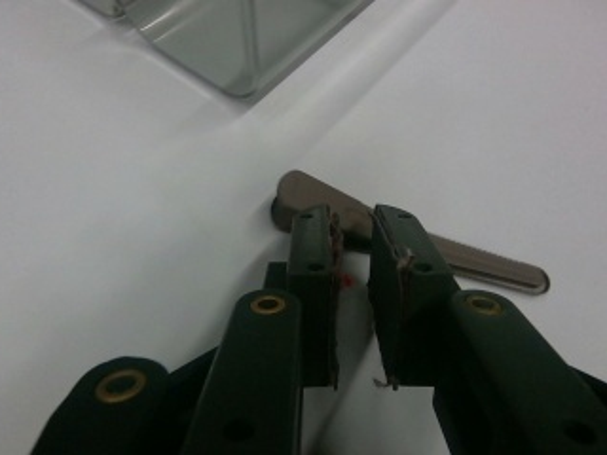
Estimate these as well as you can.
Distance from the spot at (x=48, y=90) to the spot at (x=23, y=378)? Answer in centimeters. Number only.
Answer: 9.3
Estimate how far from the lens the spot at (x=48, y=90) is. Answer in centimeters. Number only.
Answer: 13.9
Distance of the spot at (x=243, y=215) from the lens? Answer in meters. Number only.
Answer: 0.120
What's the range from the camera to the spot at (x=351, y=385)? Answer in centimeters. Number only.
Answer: 10.1
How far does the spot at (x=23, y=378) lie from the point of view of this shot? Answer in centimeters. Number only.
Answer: 9.9
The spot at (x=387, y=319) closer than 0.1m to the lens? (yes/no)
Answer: Yes.
